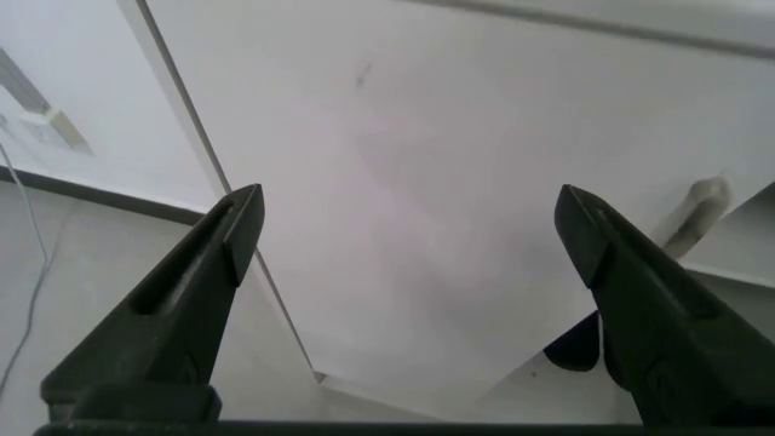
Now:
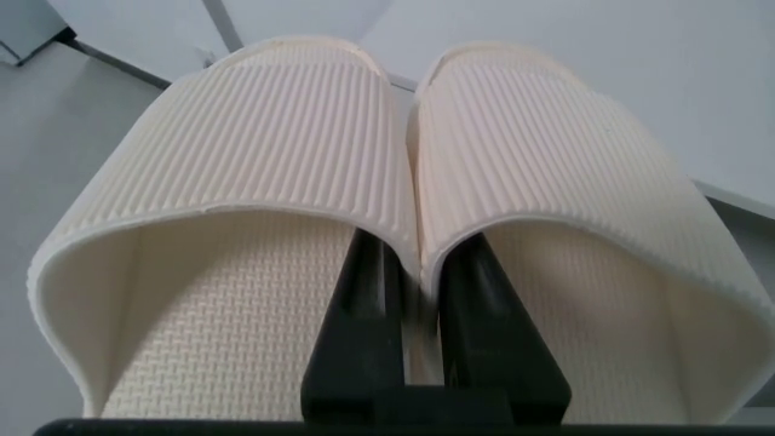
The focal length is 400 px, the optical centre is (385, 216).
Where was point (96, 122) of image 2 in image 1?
out of view
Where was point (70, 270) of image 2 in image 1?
out of view
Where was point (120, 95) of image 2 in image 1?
out of view
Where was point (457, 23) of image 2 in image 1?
out of view
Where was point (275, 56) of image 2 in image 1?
out of view
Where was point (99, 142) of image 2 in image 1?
out of view
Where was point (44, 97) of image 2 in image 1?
out of view
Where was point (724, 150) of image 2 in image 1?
out of view
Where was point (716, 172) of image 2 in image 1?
out of view
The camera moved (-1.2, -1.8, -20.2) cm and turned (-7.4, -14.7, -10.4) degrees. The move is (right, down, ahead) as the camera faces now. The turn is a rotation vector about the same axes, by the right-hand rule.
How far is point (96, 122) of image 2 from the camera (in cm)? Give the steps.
Same point in image 1: out of view, so can't triangulate
Depth ≈ 148.2 cm
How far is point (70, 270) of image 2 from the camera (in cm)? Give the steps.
Same point in image 1: out of view, so can't triangulate
Depth ≈ 11.0 cm
